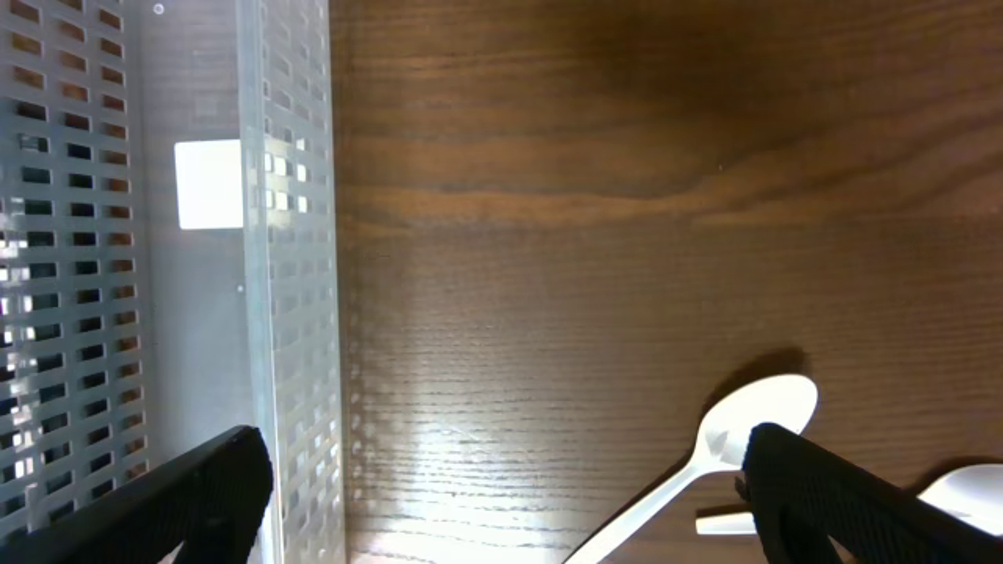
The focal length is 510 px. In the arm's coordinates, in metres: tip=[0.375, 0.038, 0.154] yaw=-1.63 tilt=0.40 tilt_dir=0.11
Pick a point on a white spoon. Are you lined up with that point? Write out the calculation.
White spoon: pixel (778, 400)
Where the gripper would land: (520, 335)
Offset right in the image: about 0.123 m
Offset up in the image: about -0.028 m
Image right, in the arm's axes = (cos(yaw), sin(yaw)) = (cos(-1.63), sin(-1.63)) = (-0.059, -0.998)
Image up, in the arm's axes = (-sin(yaw), cos(yaw)) = (0.998, -0.059)
Move = offset right * image right + offset up * image up = 0.123 * (-0.059, -0.998) + (-0.028) * (0.998, -0.059) = (-0.035, -0.121) m
Target = tip + move = (0.375, 0.038) + (-0.035, -0.121) = (0.340, -0.083) m
Length of the move = sqrt((-0.035)^2 + (-0.121)^2) = 0.126 m
Lined up (within 0.02 m)? 0.126 >= 0.02, so no
